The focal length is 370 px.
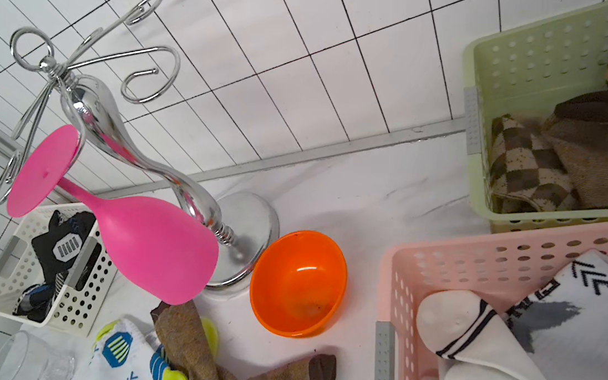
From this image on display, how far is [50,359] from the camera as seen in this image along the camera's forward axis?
0.505m

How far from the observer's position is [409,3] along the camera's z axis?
414mm

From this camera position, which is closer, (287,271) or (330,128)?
(287,271)

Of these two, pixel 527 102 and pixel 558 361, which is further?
pixel 527 102

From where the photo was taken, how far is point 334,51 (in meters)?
0.467

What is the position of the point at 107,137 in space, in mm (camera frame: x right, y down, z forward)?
(-197, -49, 348)

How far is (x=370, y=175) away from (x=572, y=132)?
0.661 feet

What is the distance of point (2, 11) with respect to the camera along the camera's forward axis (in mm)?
474

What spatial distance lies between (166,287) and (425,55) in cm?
37.2

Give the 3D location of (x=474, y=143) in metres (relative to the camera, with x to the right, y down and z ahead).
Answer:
(0.151, -0.039, 0.369)

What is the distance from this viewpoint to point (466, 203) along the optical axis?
431 millimetres

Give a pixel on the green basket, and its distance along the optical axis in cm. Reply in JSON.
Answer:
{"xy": [540, 61], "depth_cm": 43.8}

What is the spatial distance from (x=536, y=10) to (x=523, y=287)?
251mm

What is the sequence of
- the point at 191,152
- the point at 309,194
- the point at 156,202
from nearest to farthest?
1. the point at 156,202
2. the point at 309,194
3. the point at 191,152

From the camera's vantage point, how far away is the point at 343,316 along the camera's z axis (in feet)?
1.355

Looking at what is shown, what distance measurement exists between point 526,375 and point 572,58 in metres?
0.316

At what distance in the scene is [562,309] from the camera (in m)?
0.317

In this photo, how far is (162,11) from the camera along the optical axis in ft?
1.479
